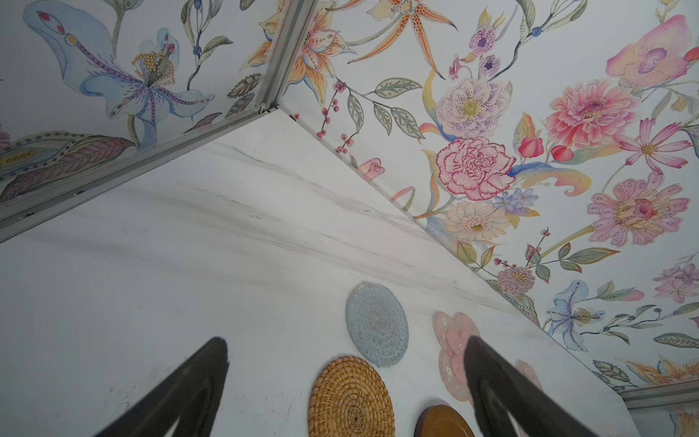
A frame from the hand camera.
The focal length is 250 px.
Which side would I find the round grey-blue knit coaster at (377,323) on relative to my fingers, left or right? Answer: right
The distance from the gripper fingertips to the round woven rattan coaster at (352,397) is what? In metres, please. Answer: 0.225 metres
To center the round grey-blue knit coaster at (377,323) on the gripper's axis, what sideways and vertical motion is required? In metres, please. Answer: right by 0.048 metres; down by 0.197 metres
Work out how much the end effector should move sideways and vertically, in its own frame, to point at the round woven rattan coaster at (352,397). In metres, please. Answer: right by 0.009 metres; down by 0.204 metres
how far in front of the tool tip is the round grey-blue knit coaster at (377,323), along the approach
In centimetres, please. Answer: 18.1 centimetres
